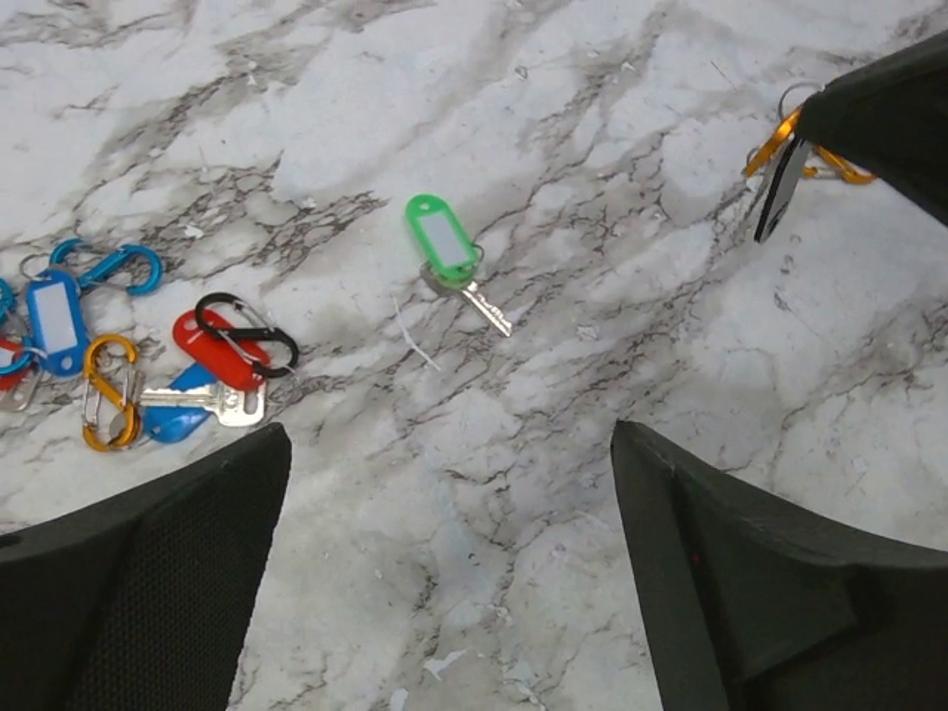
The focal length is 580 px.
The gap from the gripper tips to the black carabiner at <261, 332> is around 14.4 cm.
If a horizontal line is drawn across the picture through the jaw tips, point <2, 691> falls below it.
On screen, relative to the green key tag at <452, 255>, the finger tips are lower.
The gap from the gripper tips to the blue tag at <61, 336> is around 20.6 cm.
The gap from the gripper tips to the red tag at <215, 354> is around 15.0 cm.
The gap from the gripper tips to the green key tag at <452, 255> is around 14.0 cm.
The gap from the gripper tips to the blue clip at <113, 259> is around 20.5 cm.
